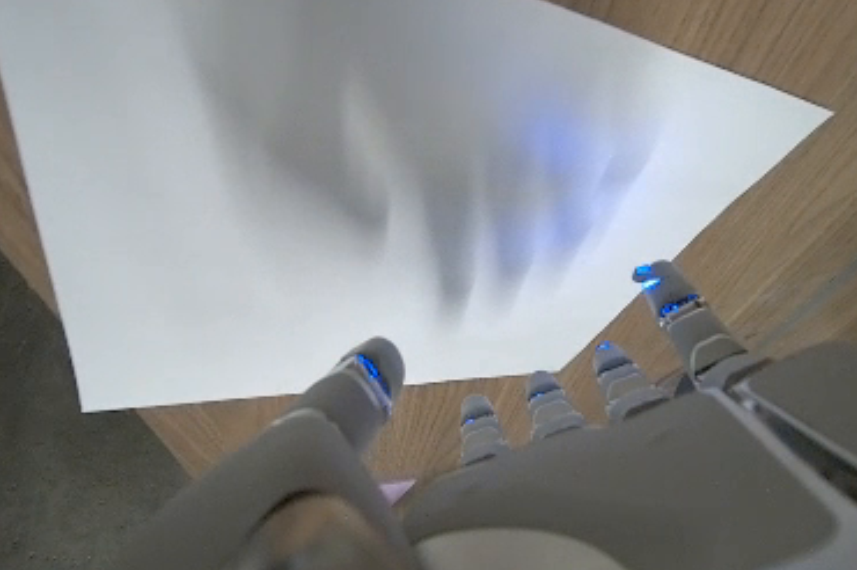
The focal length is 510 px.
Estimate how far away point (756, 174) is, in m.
0.24
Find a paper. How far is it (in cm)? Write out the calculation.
Pixel: (355, 149)
Edges: (17, 135), (730, 74)
Apparent size = sqrt((730 - 17)**2 + (135 - 74)**2) = 716 px
Real size ~ 22.3 cm
Depth = focal length * real size / apparent size = 510 * 22.3 / 716 = 15.9 cm
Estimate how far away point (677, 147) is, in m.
0.21
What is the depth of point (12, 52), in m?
0.12
